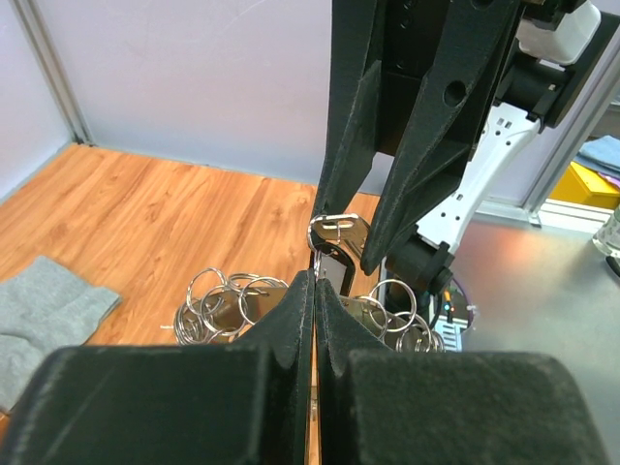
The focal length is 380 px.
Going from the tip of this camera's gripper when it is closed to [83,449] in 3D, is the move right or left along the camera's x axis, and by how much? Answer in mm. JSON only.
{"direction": "left", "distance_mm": 18}

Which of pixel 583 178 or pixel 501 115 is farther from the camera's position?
pixel 583 178

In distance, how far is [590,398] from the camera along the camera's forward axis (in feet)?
1.702

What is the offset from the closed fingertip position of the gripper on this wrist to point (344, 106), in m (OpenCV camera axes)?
(0.013, -0.075, 0.016)

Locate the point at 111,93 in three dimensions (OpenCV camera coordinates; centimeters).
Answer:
(-43.5, -30.3, 79.8)

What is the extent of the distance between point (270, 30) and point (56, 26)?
1.393ft

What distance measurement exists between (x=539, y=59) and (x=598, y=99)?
271mm

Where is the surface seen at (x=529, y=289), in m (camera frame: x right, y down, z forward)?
(0.367, 0.092, 0.645)

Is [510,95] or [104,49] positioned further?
[104,49]

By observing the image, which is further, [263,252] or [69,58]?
[69,58]

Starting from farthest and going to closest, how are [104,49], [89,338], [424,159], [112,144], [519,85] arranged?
[112,144], [104,49], [89,338], [519,85], [424,159]

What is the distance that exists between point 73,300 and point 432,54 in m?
0.589

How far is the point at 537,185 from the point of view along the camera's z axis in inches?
29.32

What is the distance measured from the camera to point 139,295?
0.583 m

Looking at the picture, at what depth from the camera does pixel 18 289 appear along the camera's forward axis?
0.555m

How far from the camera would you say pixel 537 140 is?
2.274ft

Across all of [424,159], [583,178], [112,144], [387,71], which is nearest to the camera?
[424,159]

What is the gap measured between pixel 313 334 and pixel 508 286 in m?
0.650

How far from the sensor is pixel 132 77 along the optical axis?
0.764 m

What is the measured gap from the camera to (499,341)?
57.1 cm

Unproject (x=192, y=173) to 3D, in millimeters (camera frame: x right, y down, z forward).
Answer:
(-261, -131, 796)

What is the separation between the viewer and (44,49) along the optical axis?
0.738 meters

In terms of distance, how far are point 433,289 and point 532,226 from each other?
1.279ft

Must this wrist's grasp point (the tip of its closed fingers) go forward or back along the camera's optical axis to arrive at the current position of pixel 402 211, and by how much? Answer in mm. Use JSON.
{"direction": "forward", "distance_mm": 22}

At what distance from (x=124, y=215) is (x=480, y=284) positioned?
65.0 centimetres

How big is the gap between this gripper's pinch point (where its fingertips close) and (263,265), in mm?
500

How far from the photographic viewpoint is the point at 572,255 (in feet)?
2.322
